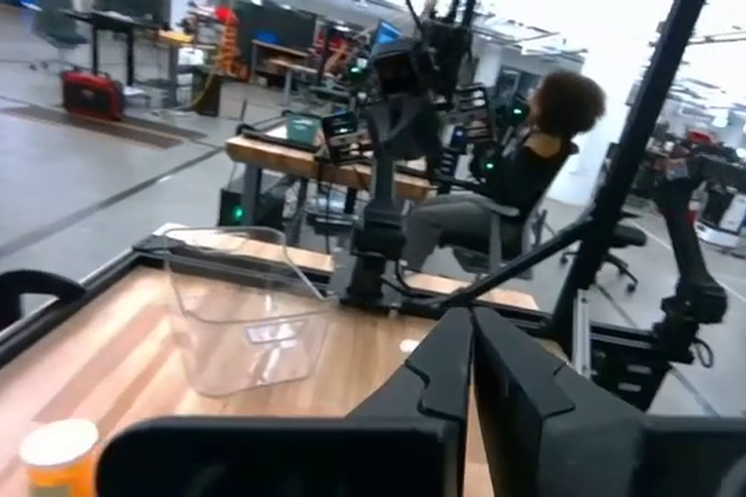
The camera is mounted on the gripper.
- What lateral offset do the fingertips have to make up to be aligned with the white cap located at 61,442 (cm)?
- 29.8 cm to the left
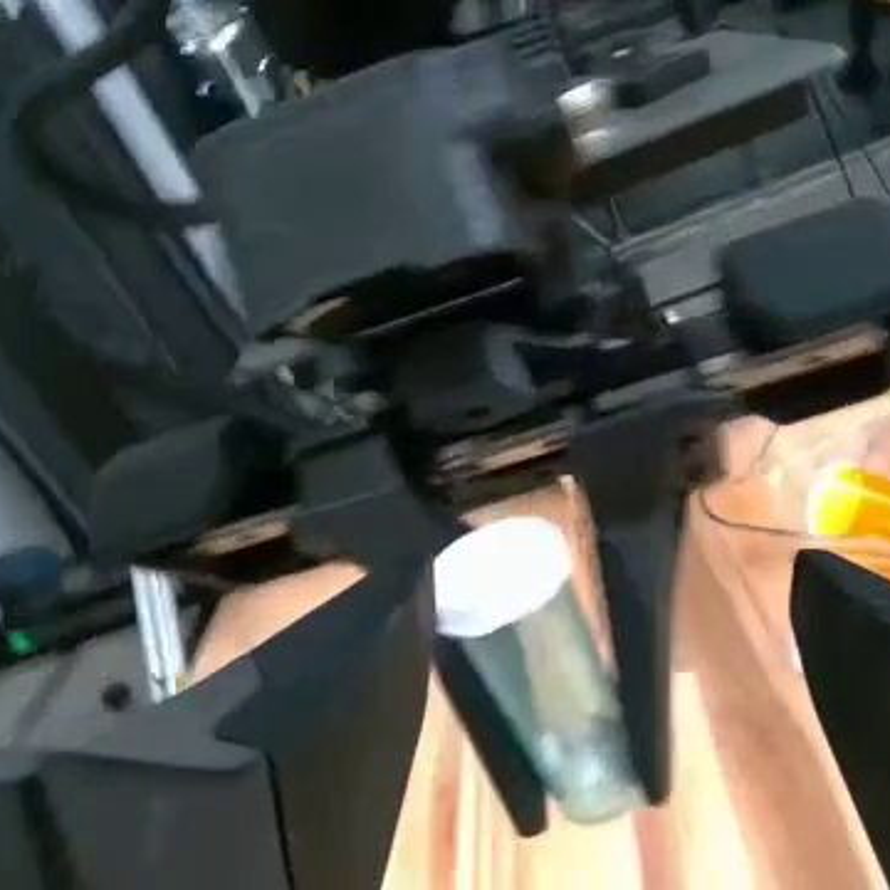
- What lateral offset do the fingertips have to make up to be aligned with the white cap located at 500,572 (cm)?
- 2.0 cm to the left
